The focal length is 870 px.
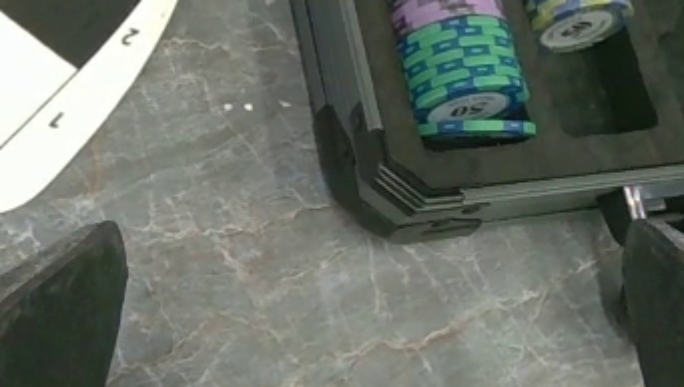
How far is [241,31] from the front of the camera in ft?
1.044

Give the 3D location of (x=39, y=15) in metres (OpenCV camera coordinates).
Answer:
(-0.102, -0.060, 0.294)

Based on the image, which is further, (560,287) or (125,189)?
(560,287)

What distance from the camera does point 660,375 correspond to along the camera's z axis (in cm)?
12.8

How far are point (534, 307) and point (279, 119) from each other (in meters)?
0.116

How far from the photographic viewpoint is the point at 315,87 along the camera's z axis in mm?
306

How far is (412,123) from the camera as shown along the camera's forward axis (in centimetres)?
26.8

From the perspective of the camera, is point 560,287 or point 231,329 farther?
point 560,287

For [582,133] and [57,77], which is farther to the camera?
[582,133]

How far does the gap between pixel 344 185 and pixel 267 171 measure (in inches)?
1.17

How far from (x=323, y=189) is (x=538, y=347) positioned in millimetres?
96

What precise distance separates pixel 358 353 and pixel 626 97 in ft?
0.436

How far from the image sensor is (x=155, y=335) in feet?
0.901

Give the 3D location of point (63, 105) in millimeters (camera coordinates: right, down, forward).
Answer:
(-91, -29, 286)

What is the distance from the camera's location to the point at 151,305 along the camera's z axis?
27.7 cm

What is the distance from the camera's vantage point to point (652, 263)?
132 mm

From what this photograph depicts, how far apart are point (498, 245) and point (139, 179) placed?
0.431 feet

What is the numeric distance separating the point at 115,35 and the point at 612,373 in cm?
21.6

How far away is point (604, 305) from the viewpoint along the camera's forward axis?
328 mm

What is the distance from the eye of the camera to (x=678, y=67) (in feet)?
1.098

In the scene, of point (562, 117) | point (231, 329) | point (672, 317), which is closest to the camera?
point (672, 317)

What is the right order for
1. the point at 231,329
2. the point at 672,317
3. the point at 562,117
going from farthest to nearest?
1. the point at 562,117
2. the point at 231,329
3. the point at 672,317

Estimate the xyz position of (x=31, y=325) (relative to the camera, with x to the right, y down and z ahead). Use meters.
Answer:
(-0.039, 0.016, 0.111)
